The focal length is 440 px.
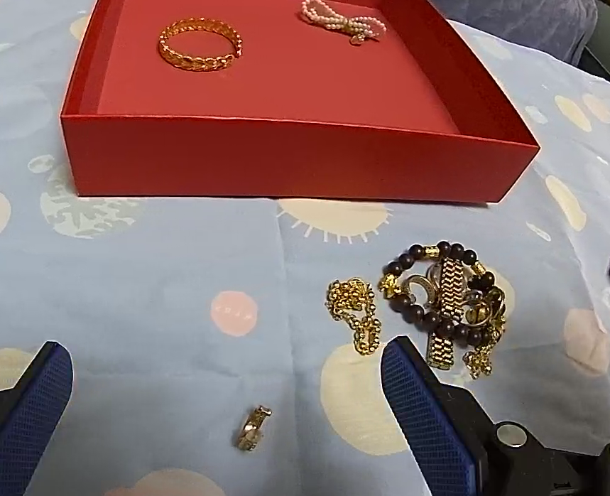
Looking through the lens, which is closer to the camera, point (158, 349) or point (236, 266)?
point (158, 349)

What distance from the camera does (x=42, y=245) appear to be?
16.5cm

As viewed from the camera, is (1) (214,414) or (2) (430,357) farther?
(2) (430,357)

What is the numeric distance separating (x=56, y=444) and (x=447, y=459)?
0.126 metres

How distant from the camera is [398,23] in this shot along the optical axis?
13.55 inches

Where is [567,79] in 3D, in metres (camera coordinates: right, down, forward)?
(0.332, -0.197, 0.444)

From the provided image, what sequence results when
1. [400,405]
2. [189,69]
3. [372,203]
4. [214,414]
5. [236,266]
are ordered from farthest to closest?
[189,69] > [372,203] > [236,266] > [214,414] > [400,405]

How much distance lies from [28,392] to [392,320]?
15.3cm

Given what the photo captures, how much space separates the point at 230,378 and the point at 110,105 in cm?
16.4

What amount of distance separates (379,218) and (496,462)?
16.3cm

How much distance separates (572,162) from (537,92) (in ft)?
0.325

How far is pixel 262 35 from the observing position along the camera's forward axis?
0.297m

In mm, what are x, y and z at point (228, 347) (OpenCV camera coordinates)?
(-29, 39, 167)

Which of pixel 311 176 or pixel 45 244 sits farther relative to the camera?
pixel 311 176

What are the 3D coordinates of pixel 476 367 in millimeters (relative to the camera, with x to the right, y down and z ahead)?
(83, 56, 194)

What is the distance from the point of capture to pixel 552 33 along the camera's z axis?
35.65 inches

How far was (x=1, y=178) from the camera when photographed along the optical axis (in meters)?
0.175

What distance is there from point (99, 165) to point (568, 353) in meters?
0.262

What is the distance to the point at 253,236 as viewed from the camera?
0.652 feet

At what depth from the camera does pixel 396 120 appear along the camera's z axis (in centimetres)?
27.7

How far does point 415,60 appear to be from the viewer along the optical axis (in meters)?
0.326

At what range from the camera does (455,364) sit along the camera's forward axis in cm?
19.2

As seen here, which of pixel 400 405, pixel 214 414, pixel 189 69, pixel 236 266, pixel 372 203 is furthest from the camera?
pixel 189 69
